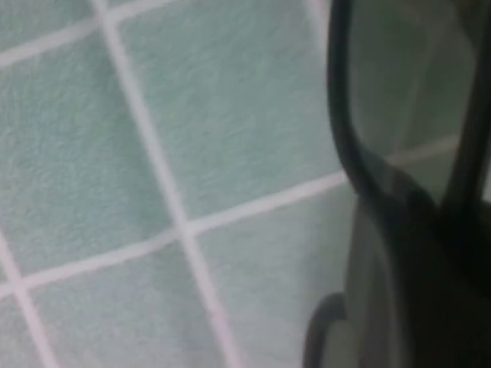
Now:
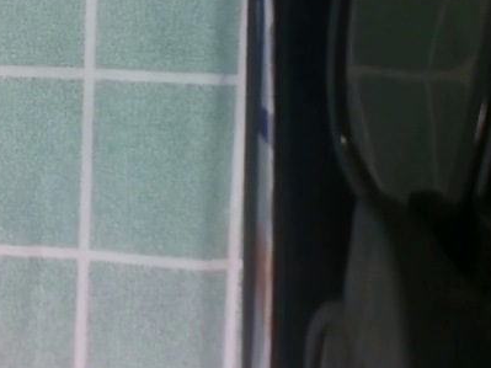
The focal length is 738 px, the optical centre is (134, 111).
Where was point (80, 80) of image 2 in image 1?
out of view
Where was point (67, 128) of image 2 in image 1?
out of view
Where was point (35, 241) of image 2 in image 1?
out of view
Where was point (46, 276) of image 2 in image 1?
out of view
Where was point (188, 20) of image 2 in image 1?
out of view
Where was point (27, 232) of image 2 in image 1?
out of view
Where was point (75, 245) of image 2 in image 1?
out of view
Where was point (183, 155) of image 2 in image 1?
out of view
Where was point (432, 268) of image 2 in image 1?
on the gripper
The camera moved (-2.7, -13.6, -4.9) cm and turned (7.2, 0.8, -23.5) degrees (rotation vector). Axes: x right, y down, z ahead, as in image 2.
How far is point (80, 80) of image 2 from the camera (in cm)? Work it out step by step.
In image 1: out of view, so can't triangulate
Depth ≈ 19.1 cm
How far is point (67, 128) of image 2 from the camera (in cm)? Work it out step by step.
In image 1: out of view, so can't triangulate
Depth ≈ 19.2 cm
